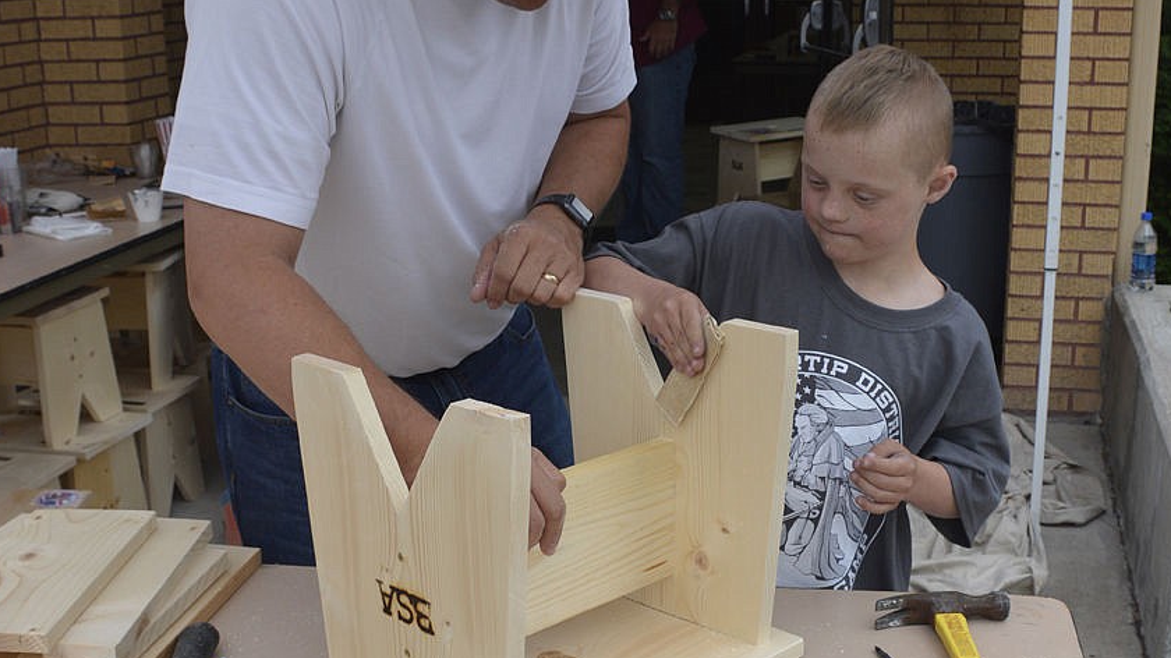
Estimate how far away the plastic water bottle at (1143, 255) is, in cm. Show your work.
Endpoints: (1146, 211), (1142, 290)
True size ≈ 28.4 cm
Apparent size = √((1146 − 1142)² + (290 − 211)²) = 79 px
Focal length ≈ 1490 px
Depth = focal length × true size ÷ apparent size = 1490 × 28.4 ÷ 79 = 535.6 cm
